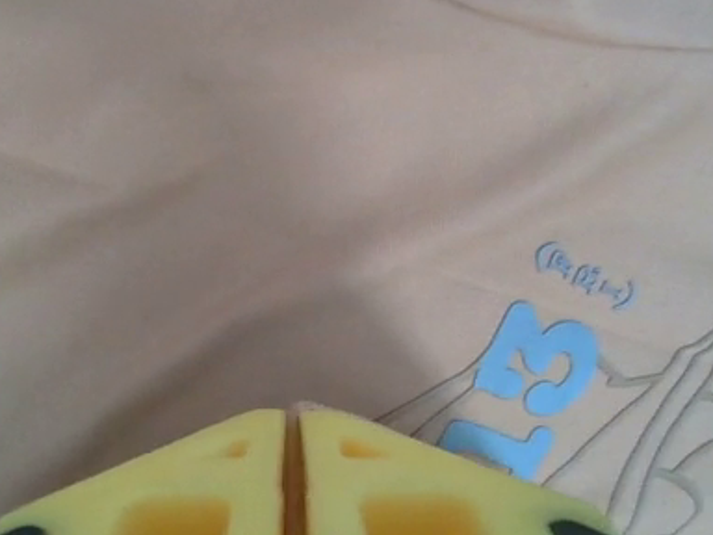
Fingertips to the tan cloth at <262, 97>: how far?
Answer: It measures 7.5 cm.
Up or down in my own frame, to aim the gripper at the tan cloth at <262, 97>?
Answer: Shift up.
